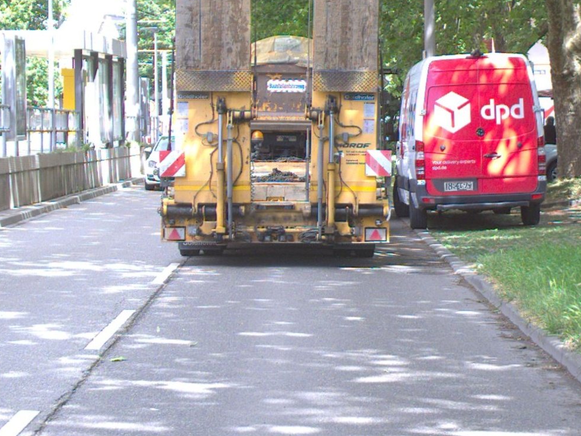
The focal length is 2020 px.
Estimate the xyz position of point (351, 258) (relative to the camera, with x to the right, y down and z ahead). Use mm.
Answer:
(719, 472, 23996)

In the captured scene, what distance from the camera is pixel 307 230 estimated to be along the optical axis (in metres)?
22.0

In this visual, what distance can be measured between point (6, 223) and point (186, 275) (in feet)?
27.4

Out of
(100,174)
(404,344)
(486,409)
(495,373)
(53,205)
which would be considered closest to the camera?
(486,409)

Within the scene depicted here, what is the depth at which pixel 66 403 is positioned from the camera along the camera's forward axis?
11356 mm

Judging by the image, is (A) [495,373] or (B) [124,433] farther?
(A) [495,373]

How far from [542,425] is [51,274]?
11061 mm

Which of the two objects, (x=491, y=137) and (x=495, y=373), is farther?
(x=491, y=137)

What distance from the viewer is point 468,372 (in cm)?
1315

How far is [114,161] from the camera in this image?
158ft

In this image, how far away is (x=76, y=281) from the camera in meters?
20.2

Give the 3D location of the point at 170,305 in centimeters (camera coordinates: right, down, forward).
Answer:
(-105, 76, 1768)

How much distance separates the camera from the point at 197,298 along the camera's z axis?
720 inches

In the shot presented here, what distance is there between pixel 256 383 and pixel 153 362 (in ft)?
4.21

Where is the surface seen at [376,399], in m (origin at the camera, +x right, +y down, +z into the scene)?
(0.50, 1.04, 11.73)

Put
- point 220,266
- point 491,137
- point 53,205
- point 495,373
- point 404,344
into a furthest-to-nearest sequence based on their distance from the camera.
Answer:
point 53,205 > point 491,137 > point 220,266 > point 404,344 > point 495,373

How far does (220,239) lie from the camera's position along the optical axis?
22070mm

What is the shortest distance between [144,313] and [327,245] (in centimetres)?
533

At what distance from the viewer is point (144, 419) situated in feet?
35.4

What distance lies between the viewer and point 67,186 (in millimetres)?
39388

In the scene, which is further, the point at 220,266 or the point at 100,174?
the point at 100,174

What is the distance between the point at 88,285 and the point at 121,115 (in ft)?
106

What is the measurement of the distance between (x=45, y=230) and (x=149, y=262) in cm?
676
